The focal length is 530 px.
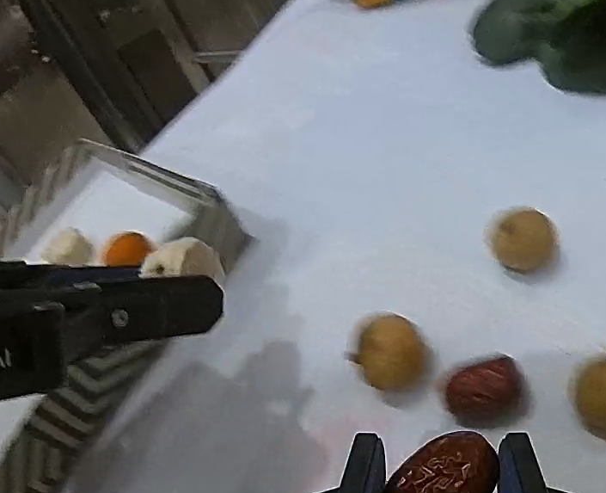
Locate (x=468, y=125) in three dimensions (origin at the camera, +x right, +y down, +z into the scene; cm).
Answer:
(8.5, -6.6, 26.7)

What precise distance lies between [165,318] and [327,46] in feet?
1.026

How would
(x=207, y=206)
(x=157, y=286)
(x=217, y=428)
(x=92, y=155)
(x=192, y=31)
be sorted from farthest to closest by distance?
(x=192, y=31), (x=92, y=155), (x=207, y=206), (x=217, y=428), (x=157, y=286)

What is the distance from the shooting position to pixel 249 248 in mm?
275

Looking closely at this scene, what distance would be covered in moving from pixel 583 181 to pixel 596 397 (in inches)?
4.46

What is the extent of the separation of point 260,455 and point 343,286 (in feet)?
0.264

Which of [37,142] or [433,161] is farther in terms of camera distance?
[37,142]

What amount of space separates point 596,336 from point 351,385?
3.65 inches

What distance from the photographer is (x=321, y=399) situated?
0.646ft

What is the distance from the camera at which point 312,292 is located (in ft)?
0.772

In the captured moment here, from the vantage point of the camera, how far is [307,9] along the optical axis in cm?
49.5

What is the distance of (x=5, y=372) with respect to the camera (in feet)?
0.317

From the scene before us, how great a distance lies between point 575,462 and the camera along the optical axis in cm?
13.9

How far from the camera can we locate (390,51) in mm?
358

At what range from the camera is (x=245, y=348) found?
23.1 centimetres

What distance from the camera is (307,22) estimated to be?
46.2cm

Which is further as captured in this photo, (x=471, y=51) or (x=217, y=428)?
(x=471, y=51)

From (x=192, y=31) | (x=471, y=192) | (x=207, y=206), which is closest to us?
(x=471, y=192)

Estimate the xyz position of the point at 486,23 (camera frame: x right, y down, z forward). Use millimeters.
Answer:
(104, -141, 293)

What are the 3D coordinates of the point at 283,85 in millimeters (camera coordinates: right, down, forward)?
(-19, -120, 386)

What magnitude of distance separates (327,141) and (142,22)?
1.700 meters

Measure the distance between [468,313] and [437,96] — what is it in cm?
15.4

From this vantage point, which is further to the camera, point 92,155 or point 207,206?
point 92,155
